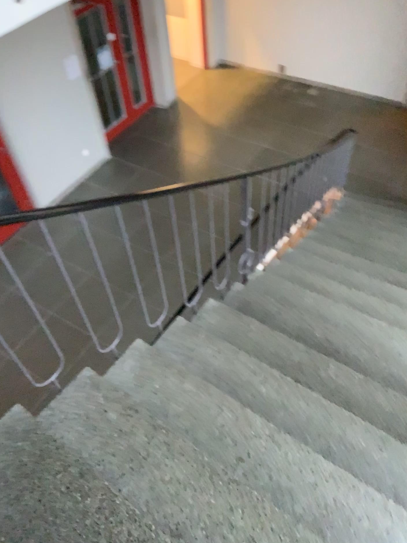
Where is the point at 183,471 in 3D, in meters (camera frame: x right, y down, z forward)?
(-0.07, 0.71, 1.67)

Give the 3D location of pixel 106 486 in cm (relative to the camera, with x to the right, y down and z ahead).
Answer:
(-32, 70, 153)

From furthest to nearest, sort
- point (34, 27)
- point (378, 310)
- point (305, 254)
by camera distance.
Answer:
point (305, 254) > point (378, 310) > point (34, 27)

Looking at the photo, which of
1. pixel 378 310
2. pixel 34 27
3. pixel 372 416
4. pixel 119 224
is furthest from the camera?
pixel 378 310

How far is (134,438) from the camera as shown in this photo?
1.75 meters

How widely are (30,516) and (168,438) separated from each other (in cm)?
53

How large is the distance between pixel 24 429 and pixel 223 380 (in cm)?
94

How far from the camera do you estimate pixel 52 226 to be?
1.50m

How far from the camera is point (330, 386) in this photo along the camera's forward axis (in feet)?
7.70

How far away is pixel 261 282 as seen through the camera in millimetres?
3183

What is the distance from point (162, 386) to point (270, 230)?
156 cm

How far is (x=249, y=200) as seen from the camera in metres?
2.72

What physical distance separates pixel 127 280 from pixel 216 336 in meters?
0.76

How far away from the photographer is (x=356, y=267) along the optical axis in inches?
153

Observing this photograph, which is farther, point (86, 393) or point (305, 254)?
point (305, 254)

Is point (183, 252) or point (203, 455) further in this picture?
point (183, 252)

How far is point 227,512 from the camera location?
1582 mm

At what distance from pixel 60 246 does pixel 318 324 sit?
6.01 feet

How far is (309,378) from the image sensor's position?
7.85 feet

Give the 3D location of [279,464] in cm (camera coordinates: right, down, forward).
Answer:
(30, 75, 182)

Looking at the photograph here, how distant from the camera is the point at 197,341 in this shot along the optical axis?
2.42m

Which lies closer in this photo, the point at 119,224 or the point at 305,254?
the point at 119,224

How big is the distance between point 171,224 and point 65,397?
837mm
